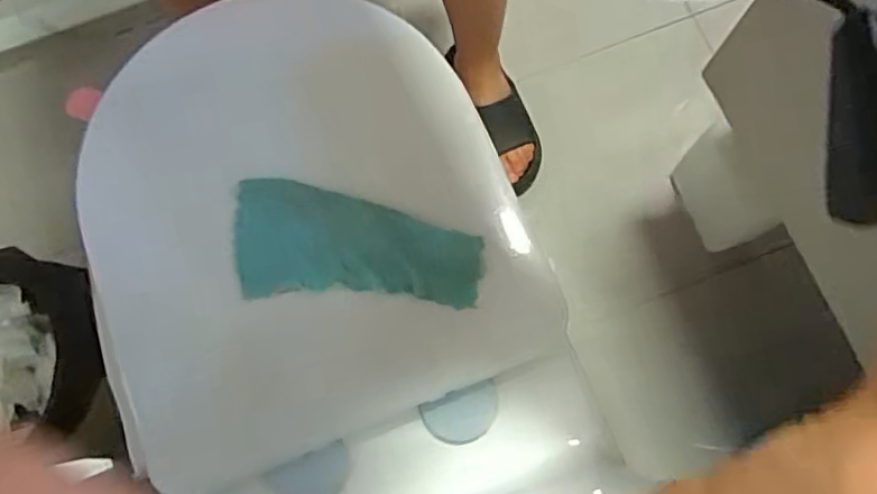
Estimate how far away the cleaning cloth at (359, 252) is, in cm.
54.7
